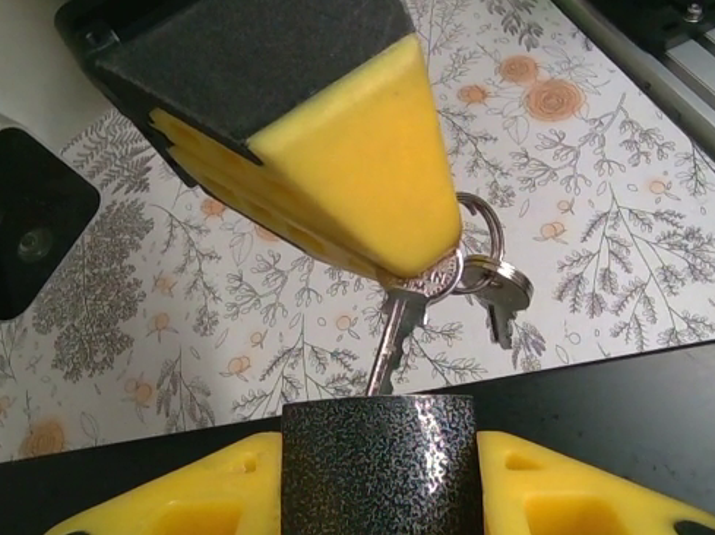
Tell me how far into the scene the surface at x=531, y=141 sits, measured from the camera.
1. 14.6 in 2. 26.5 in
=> 1
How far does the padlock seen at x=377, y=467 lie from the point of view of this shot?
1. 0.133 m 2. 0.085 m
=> 2
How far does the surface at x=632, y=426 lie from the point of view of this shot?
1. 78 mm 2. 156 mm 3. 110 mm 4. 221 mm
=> 3
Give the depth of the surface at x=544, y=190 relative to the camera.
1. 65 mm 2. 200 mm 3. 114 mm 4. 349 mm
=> 4
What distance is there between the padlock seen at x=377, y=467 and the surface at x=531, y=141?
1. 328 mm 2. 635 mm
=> 1
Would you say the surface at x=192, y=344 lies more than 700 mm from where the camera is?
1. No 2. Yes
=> 1
